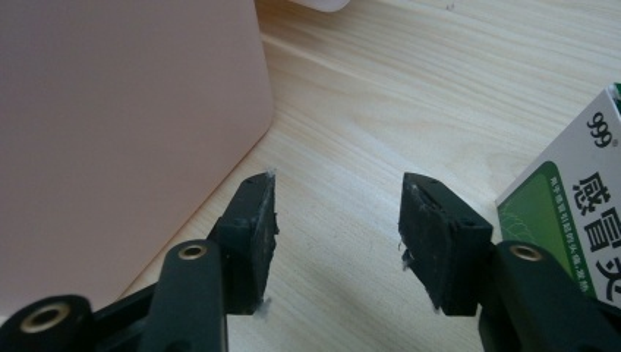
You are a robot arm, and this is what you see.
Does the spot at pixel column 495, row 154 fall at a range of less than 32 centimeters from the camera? yep
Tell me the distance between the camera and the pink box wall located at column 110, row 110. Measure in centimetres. roughly 9.7 centimeters
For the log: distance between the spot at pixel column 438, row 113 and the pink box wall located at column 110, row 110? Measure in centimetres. roughly 16.3 centimeters
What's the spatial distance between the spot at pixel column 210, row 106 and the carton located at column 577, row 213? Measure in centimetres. roughly 13.7 centimeters
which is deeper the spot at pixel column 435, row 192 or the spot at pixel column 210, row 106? the spot at pixel column 210, row 106
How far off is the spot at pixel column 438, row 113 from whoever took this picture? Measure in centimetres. roughly 18.5 centimeters
